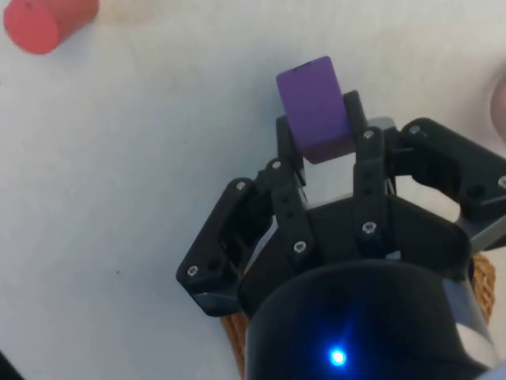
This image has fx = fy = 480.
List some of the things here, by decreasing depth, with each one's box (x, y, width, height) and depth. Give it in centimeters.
1. brown wicker basket: [221, 254, 275, 124], 35.8 cm
2. red cylinder: [4, 0, 95, 55], 24.1 cm

